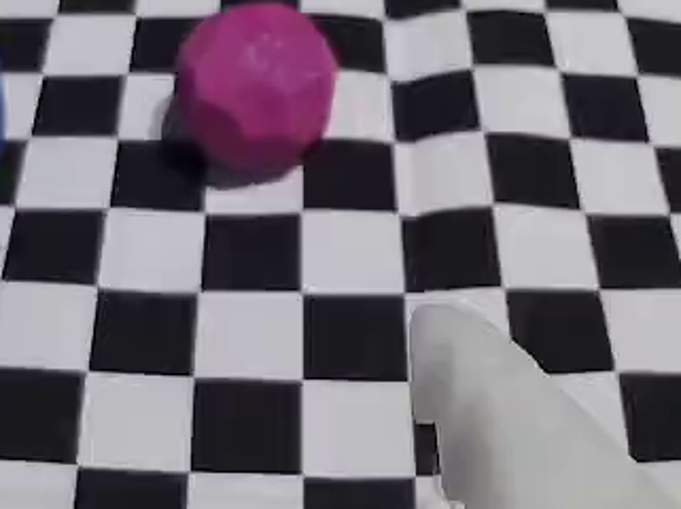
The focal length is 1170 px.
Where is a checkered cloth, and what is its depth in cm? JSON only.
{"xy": [607, 9], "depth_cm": 28.1}
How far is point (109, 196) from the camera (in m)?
0.24
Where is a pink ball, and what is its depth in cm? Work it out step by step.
Location: (255, 64)
Endpoints: (238, 168), (269, 3)
Size in the image = √((269 − 238)² + (168 − 3)²) = 168 px
True size ≈ 3.4 cm
Distance = focal length × true size ÷ size in the image = 1170 × 3.4 ÷ 168 = 23.7 cm
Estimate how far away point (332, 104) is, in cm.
23.8
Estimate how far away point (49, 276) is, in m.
0.23
